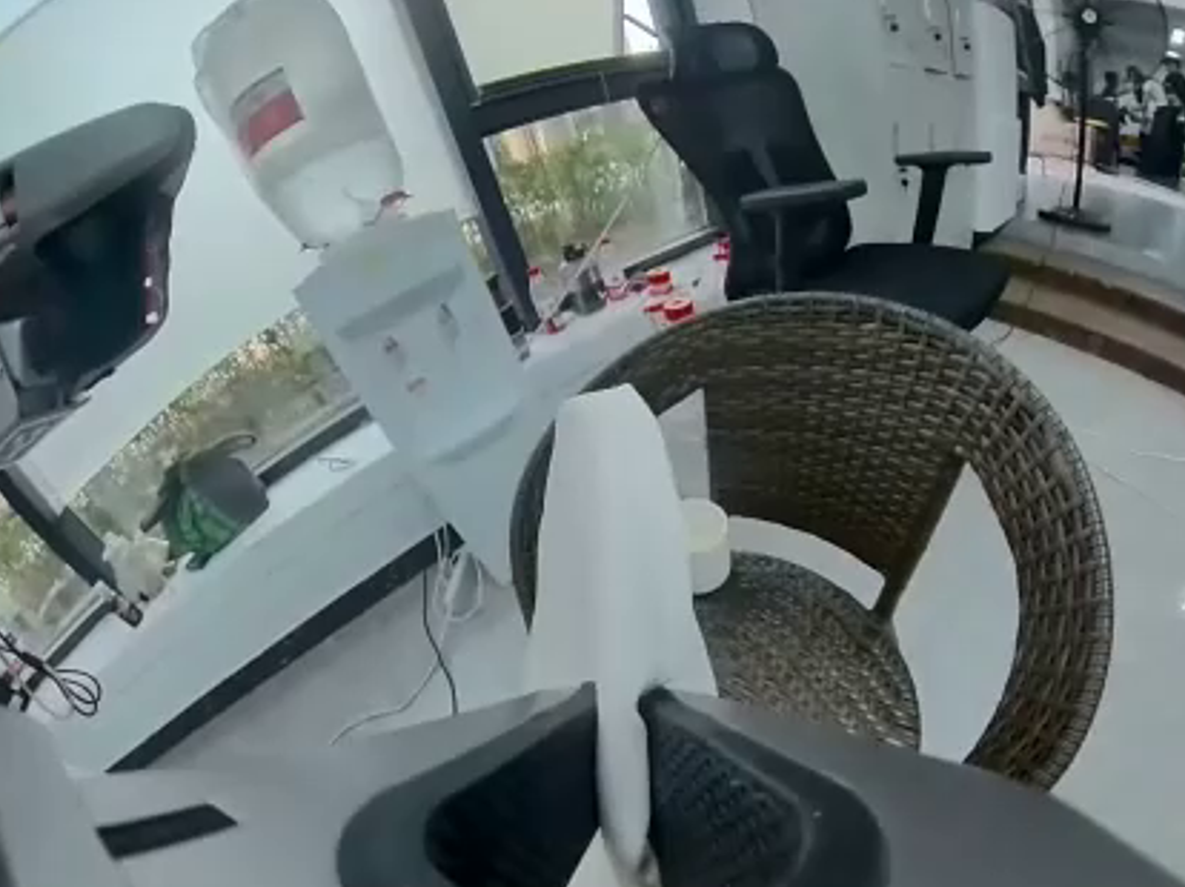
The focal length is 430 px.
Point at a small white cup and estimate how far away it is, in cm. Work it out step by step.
Position in the image: (708, 525)
Edge pixels: (702, 499), (714, 587)
Span in the image = sqrt((714 - 702)^2 + (587 - 499)^2) = 89 px
True span ≈ 10.7 cm
Depth = focal length * true span / span in the image = 430 * 10.7 / 89 = 51.7 cm
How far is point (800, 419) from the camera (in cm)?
43.6
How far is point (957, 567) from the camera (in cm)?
82.1
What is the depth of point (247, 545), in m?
0.91
